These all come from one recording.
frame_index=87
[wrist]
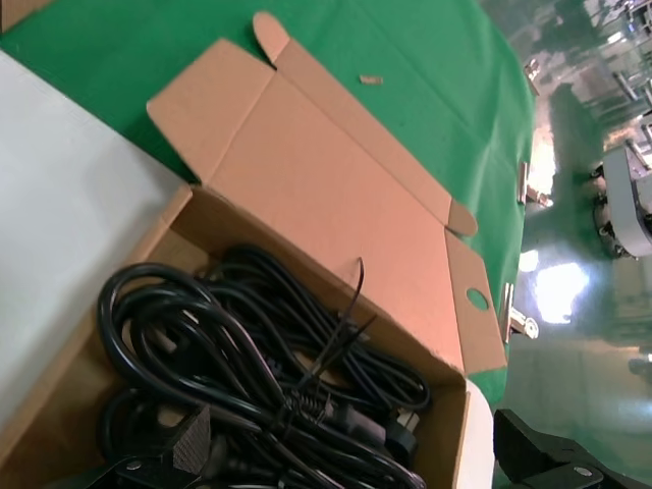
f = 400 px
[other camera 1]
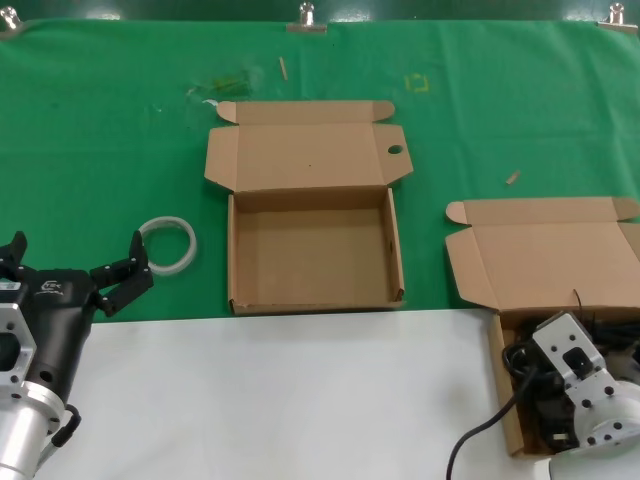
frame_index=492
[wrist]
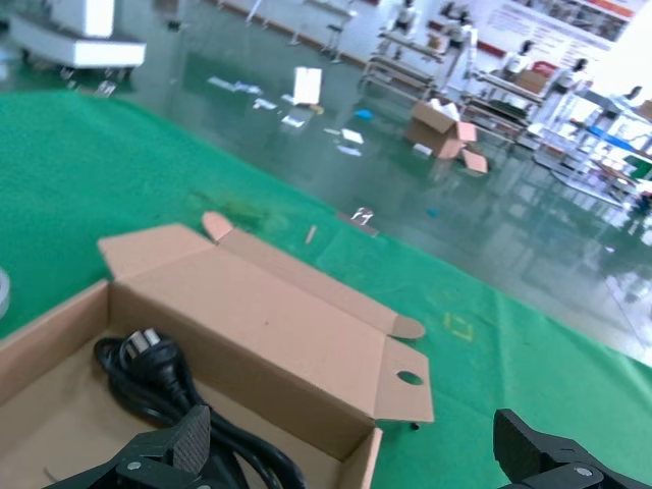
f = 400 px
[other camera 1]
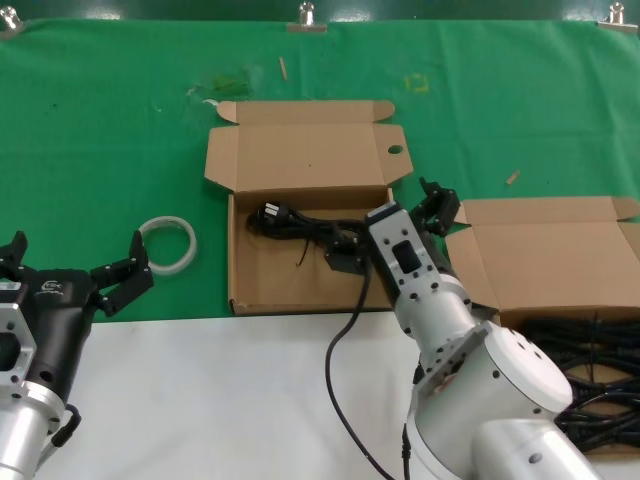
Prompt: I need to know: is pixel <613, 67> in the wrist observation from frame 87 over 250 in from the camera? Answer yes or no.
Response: No

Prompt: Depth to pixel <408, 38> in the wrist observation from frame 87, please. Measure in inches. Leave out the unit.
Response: 19.1

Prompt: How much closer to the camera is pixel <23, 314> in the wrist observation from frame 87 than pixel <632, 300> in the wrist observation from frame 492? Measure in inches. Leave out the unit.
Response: 115.7

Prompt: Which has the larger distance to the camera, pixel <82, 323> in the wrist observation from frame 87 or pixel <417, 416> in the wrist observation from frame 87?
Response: pixel <417, 416> in the wrist observation from frame 87

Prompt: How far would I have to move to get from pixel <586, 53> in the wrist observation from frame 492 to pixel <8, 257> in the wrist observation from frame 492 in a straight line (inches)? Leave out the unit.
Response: 280.0

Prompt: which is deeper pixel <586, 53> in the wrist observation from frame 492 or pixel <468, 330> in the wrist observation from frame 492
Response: pixel <586, 53> in the wrist observation from frame 492

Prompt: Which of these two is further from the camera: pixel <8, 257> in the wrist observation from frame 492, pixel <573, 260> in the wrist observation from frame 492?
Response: pixel <573, 260> in the wrist observation from frame 492

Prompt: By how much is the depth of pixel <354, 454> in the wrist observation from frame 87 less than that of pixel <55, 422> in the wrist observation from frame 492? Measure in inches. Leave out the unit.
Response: 2.1

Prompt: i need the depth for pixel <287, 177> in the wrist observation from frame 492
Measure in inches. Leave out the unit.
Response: 103.0

